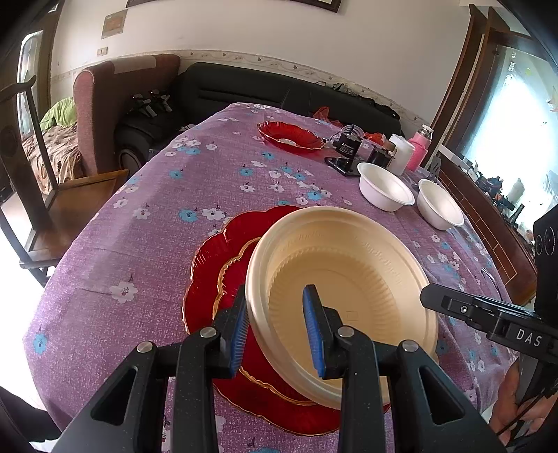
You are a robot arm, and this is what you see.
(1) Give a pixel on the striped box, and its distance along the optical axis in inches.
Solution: not in the image
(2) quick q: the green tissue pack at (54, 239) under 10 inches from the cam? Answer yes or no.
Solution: no green tissue pack in view
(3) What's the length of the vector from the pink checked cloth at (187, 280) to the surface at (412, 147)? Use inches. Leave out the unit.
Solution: no pink checked cloth visible
